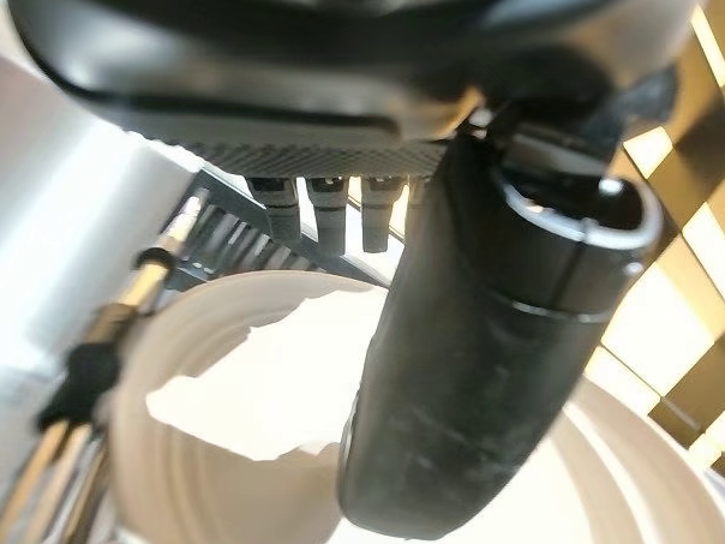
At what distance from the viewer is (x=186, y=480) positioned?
113 millimetres

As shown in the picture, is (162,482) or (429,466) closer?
(429,466)

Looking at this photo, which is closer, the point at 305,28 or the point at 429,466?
the point at 305,28

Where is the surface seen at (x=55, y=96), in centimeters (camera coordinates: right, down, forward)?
(-17.9, -10.2, 22.0)

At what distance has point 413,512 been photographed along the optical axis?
85mm

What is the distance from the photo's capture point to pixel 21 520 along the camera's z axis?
0.08 metres

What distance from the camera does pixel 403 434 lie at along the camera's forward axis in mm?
75

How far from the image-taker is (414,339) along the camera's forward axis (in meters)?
0.07

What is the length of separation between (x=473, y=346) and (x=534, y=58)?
4.2 centimetres

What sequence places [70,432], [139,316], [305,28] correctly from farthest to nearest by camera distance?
[139,316] > [70,432] > [305,28]

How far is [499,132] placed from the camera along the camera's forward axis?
0.181 ft

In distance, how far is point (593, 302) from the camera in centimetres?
5.4

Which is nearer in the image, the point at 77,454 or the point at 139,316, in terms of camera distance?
the point at 77,454

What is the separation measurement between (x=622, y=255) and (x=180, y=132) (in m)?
0.07

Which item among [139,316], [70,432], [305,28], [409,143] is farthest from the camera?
[139,316]

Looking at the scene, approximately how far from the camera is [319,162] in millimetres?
72

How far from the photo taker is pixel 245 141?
0.215 ft

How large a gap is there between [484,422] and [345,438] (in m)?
0.05

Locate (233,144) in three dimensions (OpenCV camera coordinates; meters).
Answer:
(-0.023, -0.023, 0.067)

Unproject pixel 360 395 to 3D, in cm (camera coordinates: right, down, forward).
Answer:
(-0.1, 2.8, 8.3)

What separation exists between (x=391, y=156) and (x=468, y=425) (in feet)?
0.18

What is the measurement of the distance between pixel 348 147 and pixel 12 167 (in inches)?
10.57
